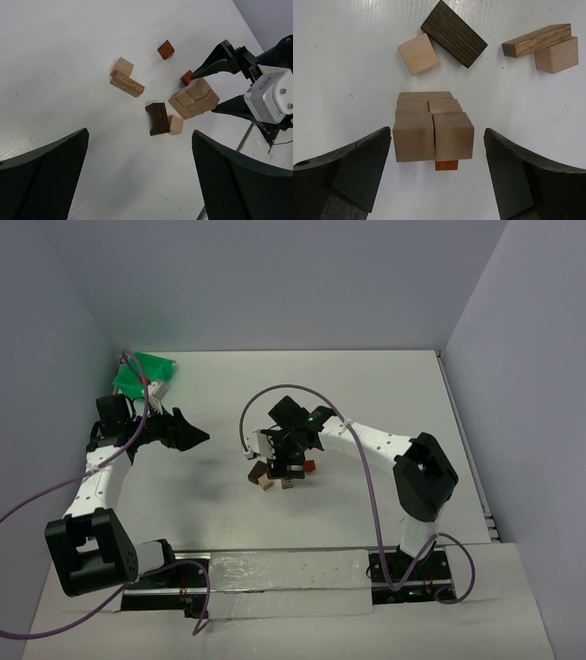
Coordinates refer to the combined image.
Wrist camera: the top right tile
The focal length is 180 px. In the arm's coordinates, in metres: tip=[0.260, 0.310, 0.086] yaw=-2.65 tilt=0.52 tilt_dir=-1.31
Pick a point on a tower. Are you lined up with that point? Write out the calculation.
Tower: at (430, 128)
Going straight down, the gripper lands at: (436, 131)
Error right in the picture ≈ -0.005 m
Error up in the picture ≈ 0.010 m
Picture right, in the arm's axes = (cos(yaw), sin(yaw)) = (cos(-2.65), sin(-2.65)) = (-0.882, -0.472)
Picture up, in the arm's axes = (-sin(yaw), cos(yaw)) = (0.472, -0.882)
Move = error right * picture right + error up * picture up = -0.005 * (-0.882, -0.472) + 0.010 * (0.472, -0.882) = (0.009, -0.006) m
Goal = tip + move = (0.260, 0.310) + (0.009, -0.006) = (0.269, 0.304) m
Distance to move = sqrt(0.009^2 + (-0.006)^2) = 0.011 m
Lined up (within 0.02 m)? 0.011 < 0.02, so yes
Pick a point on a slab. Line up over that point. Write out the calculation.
Slab: at (454, 33)
Going straight down, the gripper lands at: (436, 131)
Error right in the picture ≈ 0.021 m
Error up in the picture ≈ 0.076 m
Picture right, in the arm's axes = (cos(yaw), sin(yaw)) = (cos(-2.65), sin(-2.65)) = (-0.882, -0.472)
Picture up, in the arm's axes = (-sin(yaw), cos(yaw)) = (0.472, -0.882)
Move = error right * picture right + error up * picture up = 0.021 * (-0.882, -0.472) + 0.076 * (0.472, -0.882) = (0.017, -0.077) m
Goal = tip + move = (0.260, 0.310) + (0.017, -0.077) = (0.277, 0.233) m
Distance to move = sqrt(0.017^2 + (-0.077)^2) = 0.079 m
Lined up to begin with (within 0.02 m)? 0.079 >= 0.02, so no
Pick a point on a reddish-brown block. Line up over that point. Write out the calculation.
Reddish-brown block: at (446, 165)
Going straight down, the gripper lands at: (436, 131)
Error right in the picture ≈ 0.016 m
Error up in the picture ≈ -0.082 m
Picture right, in the arm's axes = (cos(yaw), sin(yaw)) = (cos(-2.65), sin(-2.65)) = (-0.882, -0.472)
Picture up, in the arm's axes = (-sin(yaw), cos(yaw)) = (0.472, -0.882)
Move = error right * picture right + error up * picture up = 0.016 * (-0.882, -0.472) + (-0.082) * (0.472, -0.882) = (-0.053, 0.065) m
Goal = tip + move = (0.260, 0.310) + (-0.053, 0.065) = (0.207, 0.375) m
Distance to move = sqrt((-0.053)^2 + 0.065^2) = 0.084 m
Lined up to begin with (within 0.02 m)? 0.084 >= 0.02, so no
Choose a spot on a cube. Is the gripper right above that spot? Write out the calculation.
Cube: at (417, 53)
Going straight down, the gripper lands at: (436, 131)
Error right in the picture ≈ -0.013 m
Error up in the picture ≈ 0.058 m
Picture right, in the arm's axes = (cos(yaw), sin(yaw)) = (cos(-2.65), sin(-2.65)) = (-0.882, -0.472)
Picture up, in the arm's axes = (-sin(yaw), cos(yaw)) = (0.472, -0.882)
Move = error right * picture right + error up * picture up = -0.013 * (-0.882, -0.472) + 0.058 * (0.472, -0.882) = (0.039, -0.045) m
Goal = tip + move = (0.260, 0.310) + (0.039, -0.045) = (0.299, 0.265) m
Distance to move = sqrt(0.039^2 + (-0.045)^2) = 0.060 m
Lined up (within 0.02 m)? 0.060 >= 0.02, so no
